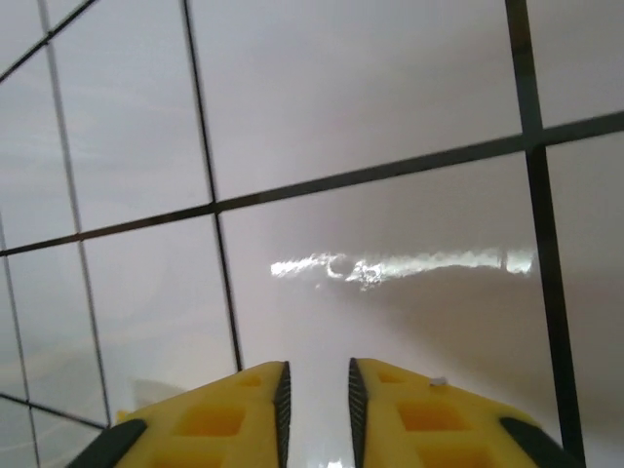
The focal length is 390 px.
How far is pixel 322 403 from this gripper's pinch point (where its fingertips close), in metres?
0.033

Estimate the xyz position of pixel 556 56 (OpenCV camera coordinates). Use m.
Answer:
(0.051, -0.038, 0.079)

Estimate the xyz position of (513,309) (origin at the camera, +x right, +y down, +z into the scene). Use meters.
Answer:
(0.047, 0.016, 0.088)

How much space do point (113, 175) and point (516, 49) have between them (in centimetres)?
16.0

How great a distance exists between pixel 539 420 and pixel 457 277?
3.7 cm

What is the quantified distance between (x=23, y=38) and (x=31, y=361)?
0.622 feet

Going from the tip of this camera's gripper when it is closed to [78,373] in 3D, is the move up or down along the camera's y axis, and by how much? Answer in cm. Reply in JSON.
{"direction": "down", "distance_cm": 4.0}

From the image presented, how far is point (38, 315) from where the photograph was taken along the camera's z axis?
0.229 metres

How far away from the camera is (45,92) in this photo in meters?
0.197

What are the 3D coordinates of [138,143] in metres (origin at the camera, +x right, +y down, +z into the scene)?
(-0.071, -0.039, 0.158)

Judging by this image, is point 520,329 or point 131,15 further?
point 131,15

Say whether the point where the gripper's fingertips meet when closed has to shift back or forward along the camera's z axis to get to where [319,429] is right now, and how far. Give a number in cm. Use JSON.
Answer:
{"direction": "forward", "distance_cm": 2.9}

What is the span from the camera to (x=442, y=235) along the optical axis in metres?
0.095

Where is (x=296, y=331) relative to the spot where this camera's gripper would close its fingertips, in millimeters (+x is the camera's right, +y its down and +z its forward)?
(-7, -4, 30)

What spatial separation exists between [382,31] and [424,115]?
25mm

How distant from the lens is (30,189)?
217 mm

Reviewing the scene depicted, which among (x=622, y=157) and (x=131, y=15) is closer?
(x=622, y=157)

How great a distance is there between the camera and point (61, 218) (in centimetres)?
20.0

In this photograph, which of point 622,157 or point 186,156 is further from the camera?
point 186,156

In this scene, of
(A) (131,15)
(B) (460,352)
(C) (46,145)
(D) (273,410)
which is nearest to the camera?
(D) (273,410)

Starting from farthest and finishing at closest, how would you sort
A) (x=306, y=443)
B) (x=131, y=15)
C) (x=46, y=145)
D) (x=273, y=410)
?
(x=46, y=145) → (x=131, y=15) → (x=306, y=443) → (x=273, y=410)

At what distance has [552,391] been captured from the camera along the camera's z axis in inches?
3.36

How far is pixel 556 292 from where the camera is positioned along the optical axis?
0.273 feet

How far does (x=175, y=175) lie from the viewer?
0.484 feet

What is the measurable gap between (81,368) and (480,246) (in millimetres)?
212

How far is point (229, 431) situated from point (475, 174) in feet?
0.245

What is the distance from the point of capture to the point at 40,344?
0.760 feet
